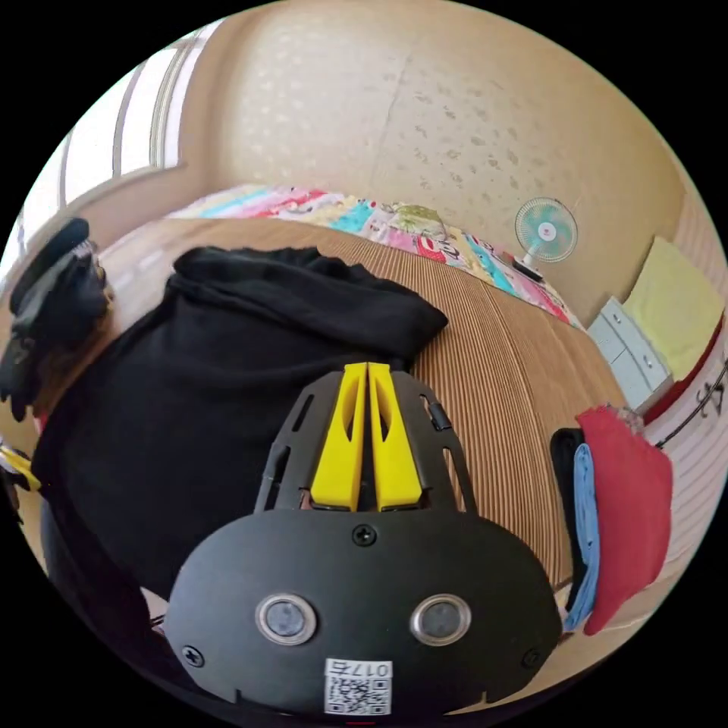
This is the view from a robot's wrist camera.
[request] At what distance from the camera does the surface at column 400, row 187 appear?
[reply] I'd estimate 43.6 in.
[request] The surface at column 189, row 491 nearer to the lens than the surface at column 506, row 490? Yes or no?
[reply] Yes.
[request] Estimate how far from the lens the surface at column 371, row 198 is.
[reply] Roughly 47.3 in.
